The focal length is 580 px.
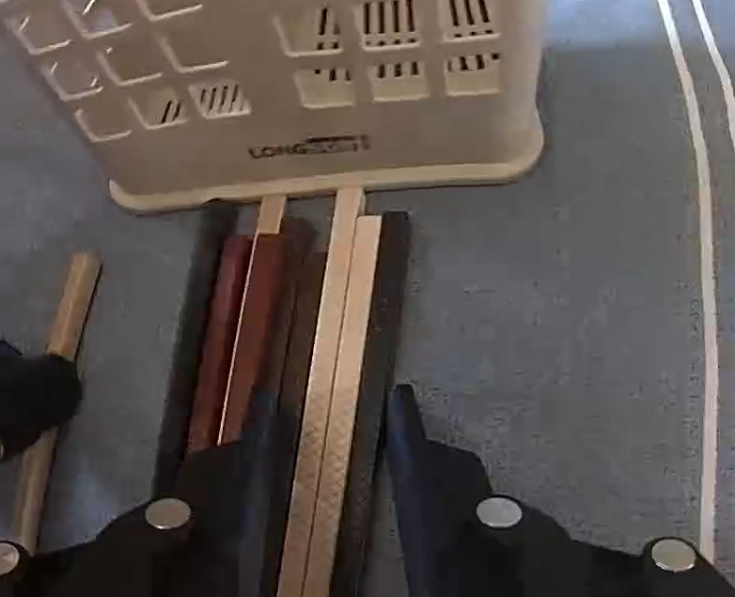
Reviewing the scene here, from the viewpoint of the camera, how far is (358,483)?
0.115 meters

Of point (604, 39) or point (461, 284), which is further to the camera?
point (604, 39)

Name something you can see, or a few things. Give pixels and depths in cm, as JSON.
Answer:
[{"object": "black chopstick", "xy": [392, 289], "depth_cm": 13.3}]

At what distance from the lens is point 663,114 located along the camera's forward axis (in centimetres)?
14.4

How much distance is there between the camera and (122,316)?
0.142 meters

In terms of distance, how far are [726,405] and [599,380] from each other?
1.23 inches

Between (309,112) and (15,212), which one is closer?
(309,112)

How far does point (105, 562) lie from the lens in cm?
6.8

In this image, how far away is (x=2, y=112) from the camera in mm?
184

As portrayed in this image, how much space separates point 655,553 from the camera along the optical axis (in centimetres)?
7.1

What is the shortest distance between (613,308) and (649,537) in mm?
51

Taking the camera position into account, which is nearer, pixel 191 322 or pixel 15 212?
pixel 191 322

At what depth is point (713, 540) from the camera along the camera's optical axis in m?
0.098

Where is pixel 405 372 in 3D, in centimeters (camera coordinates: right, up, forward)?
(0.8, -1.6, 12.5)

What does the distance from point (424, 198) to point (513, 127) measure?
0.093ft

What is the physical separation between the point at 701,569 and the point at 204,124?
136mm

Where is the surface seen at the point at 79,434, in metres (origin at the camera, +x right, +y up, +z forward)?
(-0.070, -0.035, 0.129)

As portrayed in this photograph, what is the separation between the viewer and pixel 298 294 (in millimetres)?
137
